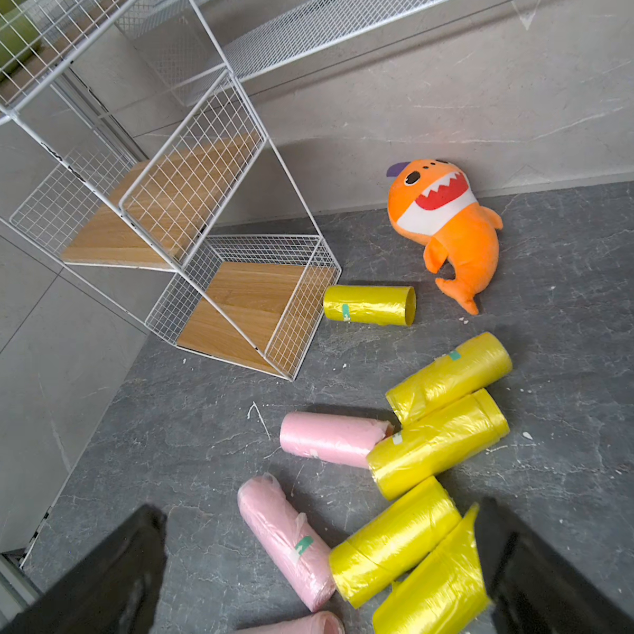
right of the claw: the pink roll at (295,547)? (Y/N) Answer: N
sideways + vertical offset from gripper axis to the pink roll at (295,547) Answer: Left by 36 mm and down by 274 mm
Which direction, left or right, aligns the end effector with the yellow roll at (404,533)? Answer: Right
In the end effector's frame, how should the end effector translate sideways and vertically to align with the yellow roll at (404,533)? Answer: Right by 71 mm and down by 232 mm
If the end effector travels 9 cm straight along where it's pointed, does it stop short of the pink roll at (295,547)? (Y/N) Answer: Y
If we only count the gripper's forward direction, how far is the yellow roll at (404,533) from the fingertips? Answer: About 153 mm
